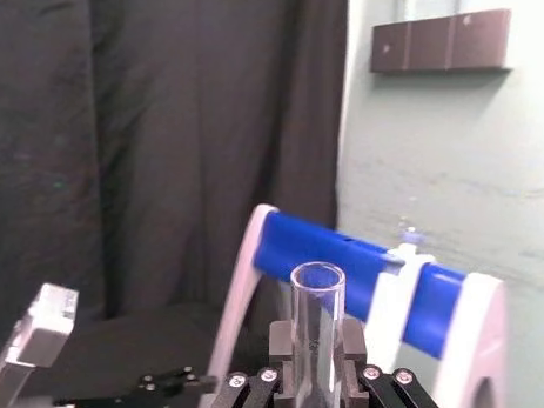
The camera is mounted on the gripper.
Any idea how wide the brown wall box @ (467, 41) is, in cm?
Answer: 8.8 centimeters
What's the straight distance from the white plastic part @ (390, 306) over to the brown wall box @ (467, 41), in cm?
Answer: 53.6 centimeters
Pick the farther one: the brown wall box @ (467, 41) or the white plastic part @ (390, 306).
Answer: The brown wall box
